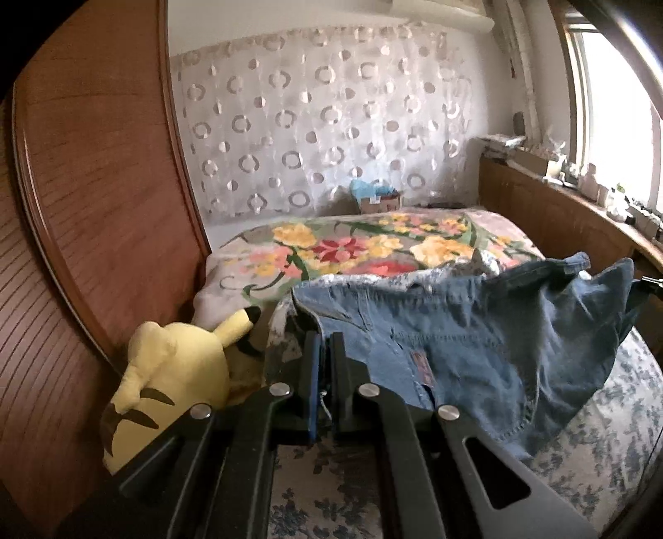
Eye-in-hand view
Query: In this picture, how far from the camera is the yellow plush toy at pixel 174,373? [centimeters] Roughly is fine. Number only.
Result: 37
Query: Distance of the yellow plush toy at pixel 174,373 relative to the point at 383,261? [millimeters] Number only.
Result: 798
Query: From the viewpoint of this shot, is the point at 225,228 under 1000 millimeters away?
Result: no
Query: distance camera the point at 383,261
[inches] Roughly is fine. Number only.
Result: 38
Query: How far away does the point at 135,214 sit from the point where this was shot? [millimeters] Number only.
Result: 594
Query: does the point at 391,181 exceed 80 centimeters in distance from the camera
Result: yes
